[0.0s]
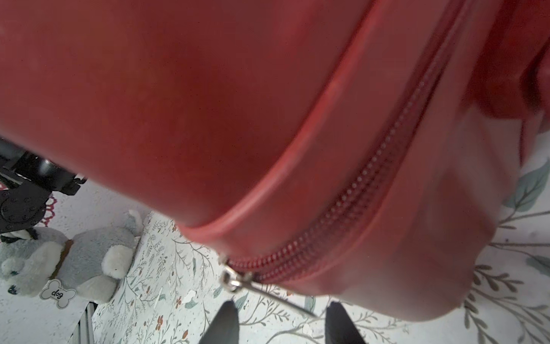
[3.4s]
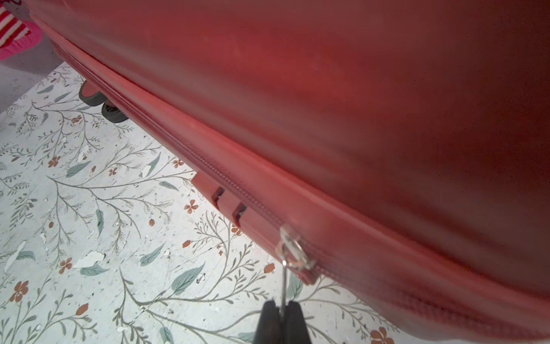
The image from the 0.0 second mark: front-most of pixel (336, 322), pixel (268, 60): pixel (268, 60)
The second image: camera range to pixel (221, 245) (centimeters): 22.9
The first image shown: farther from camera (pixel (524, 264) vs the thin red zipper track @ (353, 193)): pixel (524, 264)
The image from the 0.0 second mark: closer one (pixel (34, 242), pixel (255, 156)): pixel (255, 156)
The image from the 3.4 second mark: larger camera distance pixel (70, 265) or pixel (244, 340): pixel (70, 265)
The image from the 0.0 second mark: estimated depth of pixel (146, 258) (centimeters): 52.8
